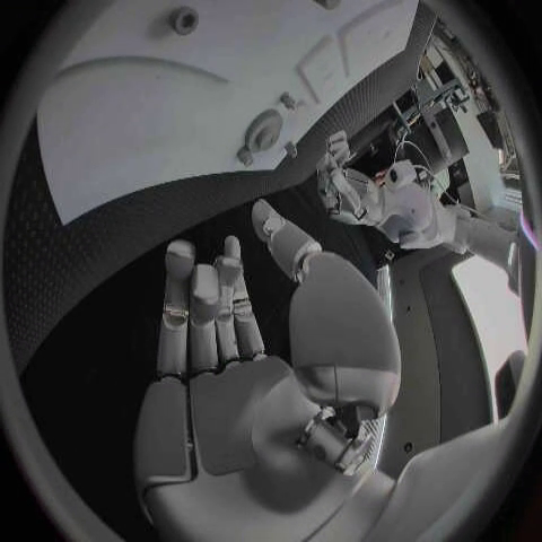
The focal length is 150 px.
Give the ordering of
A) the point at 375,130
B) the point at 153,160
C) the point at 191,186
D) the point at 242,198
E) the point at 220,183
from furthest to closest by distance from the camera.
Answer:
the point at 375,130 → the point at 242,198 → the point at 220,183 → the point at 191,186 → the point at 153,160

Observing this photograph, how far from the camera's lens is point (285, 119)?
0.637ft

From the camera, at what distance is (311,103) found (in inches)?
7.35

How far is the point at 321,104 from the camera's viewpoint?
201mm

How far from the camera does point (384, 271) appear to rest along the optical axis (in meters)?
2.428

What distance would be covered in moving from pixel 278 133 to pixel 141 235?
0.786ft

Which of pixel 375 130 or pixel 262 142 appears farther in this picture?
pixel 375 130

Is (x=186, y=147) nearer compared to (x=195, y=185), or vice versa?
(x=186, y=147)

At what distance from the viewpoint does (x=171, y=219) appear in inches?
8.76

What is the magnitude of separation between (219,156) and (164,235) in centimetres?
15.7

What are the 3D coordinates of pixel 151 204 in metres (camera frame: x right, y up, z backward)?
(-0.151, 0.069, -0.159)

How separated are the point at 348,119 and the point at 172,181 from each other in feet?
1.556

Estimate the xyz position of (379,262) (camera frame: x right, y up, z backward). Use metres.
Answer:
(2.252, 0.132, -2.550)

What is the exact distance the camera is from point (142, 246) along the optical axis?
0.209 metres

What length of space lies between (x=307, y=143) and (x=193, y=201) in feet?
1.014

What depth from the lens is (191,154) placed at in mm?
142

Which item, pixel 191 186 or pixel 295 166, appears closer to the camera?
pixel 191 186

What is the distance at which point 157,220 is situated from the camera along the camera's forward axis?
7.65 inches

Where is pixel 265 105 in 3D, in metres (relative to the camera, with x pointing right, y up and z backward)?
(-0.001, 0.165, -0.147)

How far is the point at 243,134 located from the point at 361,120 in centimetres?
51.1

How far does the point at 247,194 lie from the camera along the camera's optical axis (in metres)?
0.391

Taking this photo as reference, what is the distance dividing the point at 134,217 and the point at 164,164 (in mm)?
75

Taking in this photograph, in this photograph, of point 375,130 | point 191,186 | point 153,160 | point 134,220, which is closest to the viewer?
point 153,160
